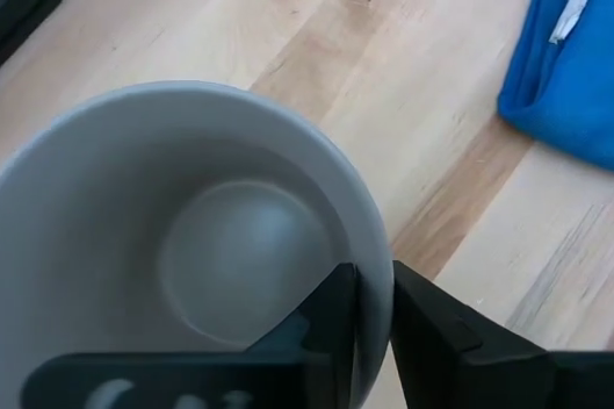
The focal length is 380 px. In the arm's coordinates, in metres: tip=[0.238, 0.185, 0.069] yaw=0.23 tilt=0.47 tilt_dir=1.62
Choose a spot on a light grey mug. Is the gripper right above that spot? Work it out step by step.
Light grey mug: at (179, 209)
Where the gripper would land: (368, 278)
Error right in the picture ≈ -0.075 m
Error up in the picture ≈ 0.028 m
Picture right, in the arm's axes = (cos(yaw), sin(yaw)) = (cos(0.23), sin(0.23)) = (0.974, 0.228)
Picture up, in the arm's axes = (-sin(yaw), cos(yaw)) = (-0.228, 0.974)
Move = error right · picture right + error up · picture up = -0.075 · (0.974, 0.228) + 0.028 · (-0.228, 0.974) = (-0.079, 0.010) m
Goal = tip + move = (0.238, 0.185) + (-0.079, 0.010) = (0.159, 0.195) m
Distance to move = √((-0.079)² + 0.010²) = 0.080 m
Lined up (within 0.02 m)? 0.080 ≥ 0.02, so no
